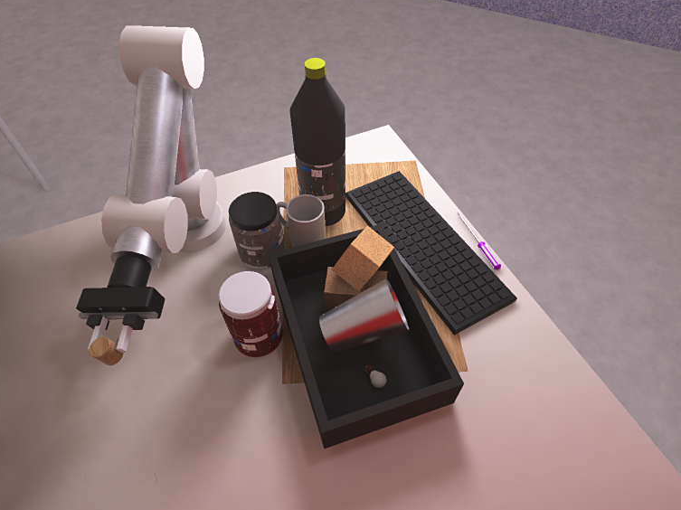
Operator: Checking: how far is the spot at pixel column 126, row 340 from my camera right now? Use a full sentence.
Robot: Along the camera's viewing axis, the spot at pixel column 126, row 340 is 609 millimetres out.
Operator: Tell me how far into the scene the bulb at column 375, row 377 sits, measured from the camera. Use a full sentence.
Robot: Measured from the camera, the bulb at column 375, row 377 is 678 millimetres away.
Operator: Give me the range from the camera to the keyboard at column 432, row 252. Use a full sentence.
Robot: The camera sees the keyboard at column 432, row 252 at a depth of 826 millimetres.
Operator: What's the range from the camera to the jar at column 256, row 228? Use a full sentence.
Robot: The camera sees the jar at column 256, row 228 at a depth of 740 millimetres.
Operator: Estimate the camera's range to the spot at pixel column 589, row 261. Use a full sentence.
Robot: Seen from the camera, the spot at pixel column 589, row 261 lies at a depth of 1635 millimetres.
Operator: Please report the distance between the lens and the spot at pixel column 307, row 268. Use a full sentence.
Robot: The spot at pixel column 307, row 268 sits 800 millimetres from the camera.
